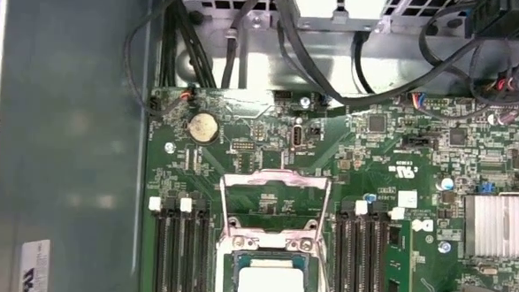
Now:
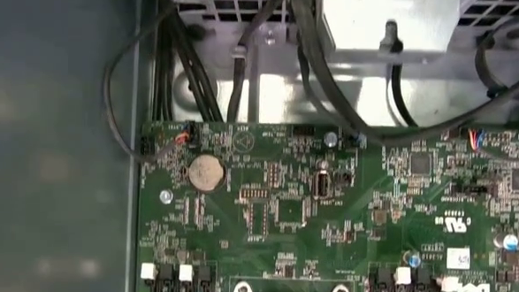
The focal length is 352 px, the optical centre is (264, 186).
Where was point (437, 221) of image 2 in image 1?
[390, 169]
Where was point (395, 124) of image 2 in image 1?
[357, 92]
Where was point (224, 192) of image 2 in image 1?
[217, 144]
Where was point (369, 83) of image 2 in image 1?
[338, 61]
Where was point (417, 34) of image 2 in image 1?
[359, 6]
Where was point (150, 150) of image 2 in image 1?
[158, 109]
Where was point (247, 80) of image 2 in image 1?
[237, 57]
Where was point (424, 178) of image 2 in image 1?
[380, 134]
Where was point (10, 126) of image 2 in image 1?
[70, 59]
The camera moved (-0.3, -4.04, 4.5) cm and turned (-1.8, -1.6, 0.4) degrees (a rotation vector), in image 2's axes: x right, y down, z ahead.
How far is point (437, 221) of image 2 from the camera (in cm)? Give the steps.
Match in image 1: (390, 169)
Lens distortion: small
Corrected for the turn = (390, 169) rotated by (1.8, 1.6, -0.4) degrees = (401, 157)
Disparity in y = 157 − 221 = -64 px
Pixels from centre = 157 − 186 = -29 px
Depth = (focal length × move down − pixels from centre × move ahead) ÷ disparity = (352 × (-4.04) − (-29) × 4.5) ÷ (-64) = (-1422.08 − (-130.5)) ÷ (-64) = -1291.58 ÷ (-64) = 20.2 cm
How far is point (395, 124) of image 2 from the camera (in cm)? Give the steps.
Match in image 1: (357, 92)
Lens distortion: small
Corrected for the turn = (357, 92) rotated by (1.8, 1.6, -0.4) degrees = (368, 79)
Disparity in y = 79 − 124 = -45 px
Pixels from centre = 79 − 186 = -107 px
Depth = (focal length × move down − pixels from centre × move ahead) ÷ disparity = (352 × (-4.04) − (-107) × 4.5) ÷ (-45) = (-1422.08 − (-481.5)) ÷ (-45) = -940.58 ÷ (-45) = 20.9 cm
